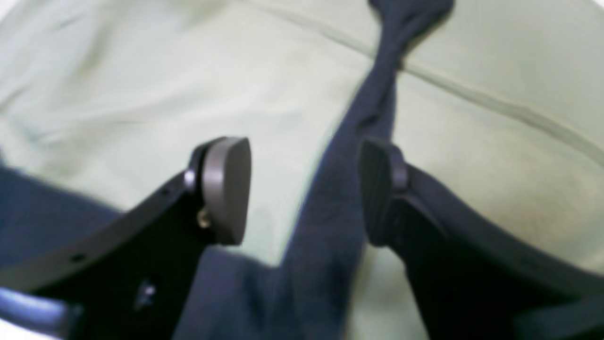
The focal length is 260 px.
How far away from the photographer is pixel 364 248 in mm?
179

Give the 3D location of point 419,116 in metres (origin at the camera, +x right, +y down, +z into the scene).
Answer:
(0.093, -0.043, 0.206)

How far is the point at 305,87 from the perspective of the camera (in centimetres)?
22.7

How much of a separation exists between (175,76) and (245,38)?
0.08 m

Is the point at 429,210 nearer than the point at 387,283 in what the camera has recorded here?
Yes

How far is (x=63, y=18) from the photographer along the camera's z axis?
0.28 m

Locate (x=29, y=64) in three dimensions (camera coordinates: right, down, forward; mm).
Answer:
(-285, -110, 264)

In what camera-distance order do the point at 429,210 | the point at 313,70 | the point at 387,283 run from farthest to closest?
the point at 313,70 > the point at 387,283 > the point at 429,210

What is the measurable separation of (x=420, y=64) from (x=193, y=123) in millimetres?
202

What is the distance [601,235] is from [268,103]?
0.833 ft

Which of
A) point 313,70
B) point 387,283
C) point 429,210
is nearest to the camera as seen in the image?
point 429,210

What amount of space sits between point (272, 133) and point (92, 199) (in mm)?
154

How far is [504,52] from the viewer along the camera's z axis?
0.719ft

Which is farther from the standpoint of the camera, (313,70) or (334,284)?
(313,70)

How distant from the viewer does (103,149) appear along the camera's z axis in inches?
8.71

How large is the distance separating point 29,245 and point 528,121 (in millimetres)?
402

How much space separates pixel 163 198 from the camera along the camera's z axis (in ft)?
0.24

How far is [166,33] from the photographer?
263 mm

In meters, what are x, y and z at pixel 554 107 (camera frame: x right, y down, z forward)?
(0.193, -0.048, 0.196)

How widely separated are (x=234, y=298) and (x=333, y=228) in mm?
84

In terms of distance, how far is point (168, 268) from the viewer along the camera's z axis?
0.228 feet

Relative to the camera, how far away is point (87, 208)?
0.21 meters

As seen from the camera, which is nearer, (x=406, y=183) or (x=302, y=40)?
(x=406, y=183)
